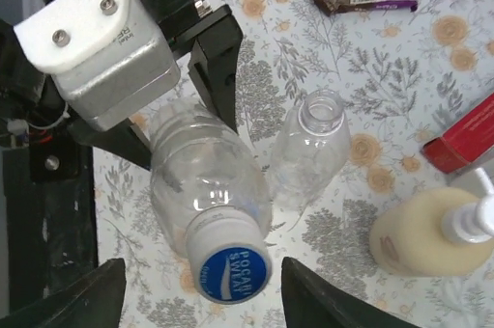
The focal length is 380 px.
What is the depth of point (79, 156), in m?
0.50
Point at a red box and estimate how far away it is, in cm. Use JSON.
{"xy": [490, 120], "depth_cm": 38.3}
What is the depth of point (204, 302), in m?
0.45
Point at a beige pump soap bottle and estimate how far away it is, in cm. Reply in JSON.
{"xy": [441, 233], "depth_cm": 29.7}
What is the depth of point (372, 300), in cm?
41.8
